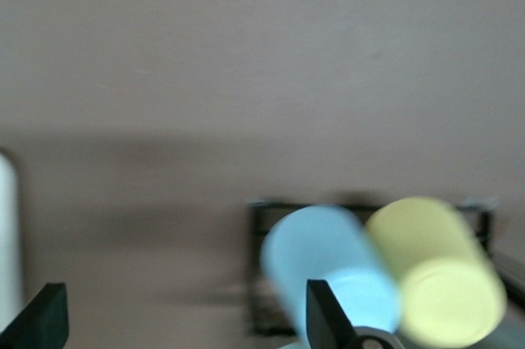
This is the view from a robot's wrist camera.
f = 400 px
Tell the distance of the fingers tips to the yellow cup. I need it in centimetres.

15.7

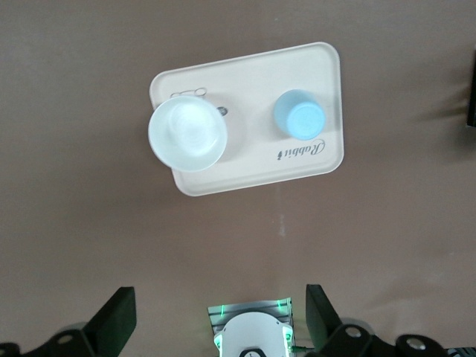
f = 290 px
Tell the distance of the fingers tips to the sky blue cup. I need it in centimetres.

30.0

